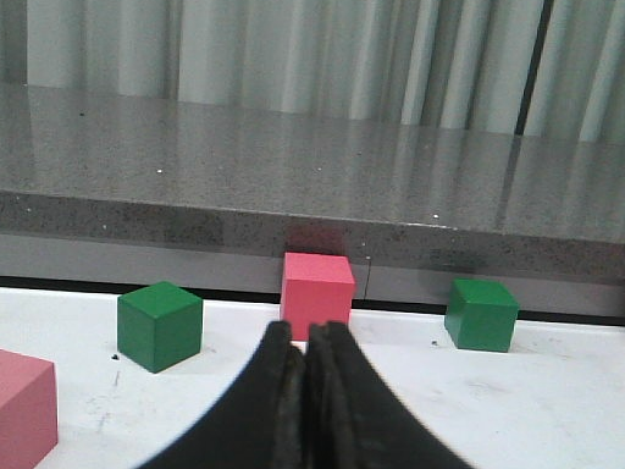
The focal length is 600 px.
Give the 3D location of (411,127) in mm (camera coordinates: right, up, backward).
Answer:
(191, 205, -1148)

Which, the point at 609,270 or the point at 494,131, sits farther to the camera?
the point at 494,131

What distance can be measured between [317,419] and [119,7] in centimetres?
114.3

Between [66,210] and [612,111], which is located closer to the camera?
[66,210]

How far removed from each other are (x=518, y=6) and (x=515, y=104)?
7.13 inches

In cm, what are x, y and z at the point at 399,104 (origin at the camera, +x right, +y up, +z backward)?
(17.3, 25.8, -118.8)

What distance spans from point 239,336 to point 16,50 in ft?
2.934

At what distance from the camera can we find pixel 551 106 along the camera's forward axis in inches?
47.32

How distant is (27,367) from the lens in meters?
0.359

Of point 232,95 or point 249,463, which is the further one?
point 232,95

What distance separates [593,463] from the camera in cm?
42.3

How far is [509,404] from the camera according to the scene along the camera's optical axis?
1.574 feet

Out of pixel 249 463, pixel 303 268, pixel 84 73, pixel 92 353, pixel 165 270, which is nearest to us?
pixel 249 463

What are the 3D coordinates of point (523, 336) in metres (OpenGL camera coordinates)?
(0.207, -0.100, -0.591)

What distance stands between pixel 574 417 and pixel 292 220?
28.9 centimetres

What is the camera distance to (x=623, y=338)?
606mm

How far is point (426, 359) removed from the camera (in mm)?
531

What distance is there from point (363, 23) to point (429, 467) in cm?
112.6

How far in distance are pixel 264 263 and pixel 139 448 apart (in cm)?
23.8

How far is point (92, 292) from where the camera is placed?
59.1cm

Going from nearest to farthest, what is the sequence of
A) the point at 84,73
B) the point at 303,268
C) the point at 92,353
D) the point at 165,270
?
the point at 92,353, the point at 303,268, the point at 165,270, the point at 84,73

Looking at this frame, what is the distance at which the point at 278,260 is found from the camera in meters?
0.589

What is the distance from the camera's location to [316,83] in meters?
1.170
